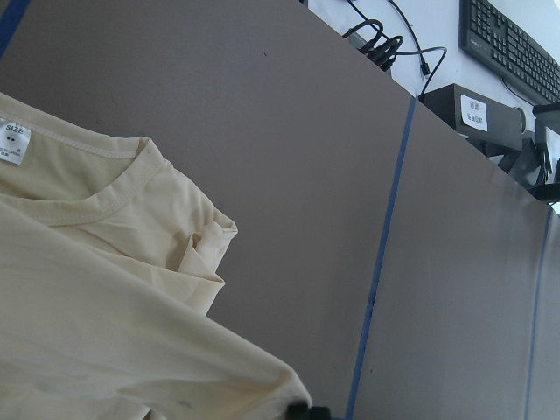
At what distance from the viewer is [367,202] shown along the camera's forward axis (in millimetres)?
468

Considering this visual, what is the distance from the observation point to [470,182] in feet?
1.968

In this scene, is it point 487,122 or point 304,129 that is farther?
point 487,122

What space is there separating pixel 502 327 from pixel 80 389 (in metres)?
0.611

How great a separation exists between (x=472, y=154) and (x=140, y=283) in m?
0.557

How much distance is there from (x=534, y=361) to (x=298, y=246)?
53.6 centimetres

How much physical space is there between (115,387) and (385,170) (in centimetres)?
37.9

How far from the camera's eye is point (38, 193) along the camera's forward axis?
10.80 inches

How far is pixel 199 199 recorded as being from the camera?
339 mm

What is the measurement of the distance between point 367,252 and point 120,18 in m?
0.330

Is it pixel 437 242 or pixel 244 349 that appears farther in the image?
pixel 437 242

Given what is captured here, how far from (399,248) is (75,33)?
39.5 cm

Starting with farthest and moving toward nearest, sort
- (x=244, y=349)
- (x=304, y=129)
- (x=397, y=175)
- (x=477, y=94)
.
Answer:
(x=477, y=94), (x=397, y=175), (x=304, y=129), (x=244, y=349)

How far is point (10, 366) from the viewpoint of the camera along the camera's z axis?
21.4 cm

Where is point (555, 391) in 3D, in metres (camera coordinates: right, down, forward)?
(0.488, 0.318, 0.717)

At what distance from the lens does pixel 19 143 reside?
269 mm

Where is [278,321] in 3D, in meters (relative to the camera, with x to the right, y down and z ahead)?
(-0.002, 0.103, 0.383)

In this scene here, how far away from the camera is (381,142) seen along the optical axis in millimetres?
491

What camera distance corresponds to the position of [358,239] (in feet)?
1.489

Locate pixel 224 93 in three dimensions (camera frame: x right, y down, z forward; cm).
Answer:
(-5.1, -10.8, 36.8)

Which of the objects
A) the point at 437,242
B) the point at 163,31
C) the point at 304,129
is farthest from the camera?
the point at 437,242

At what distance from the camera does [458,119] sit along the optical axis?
25.87 inches
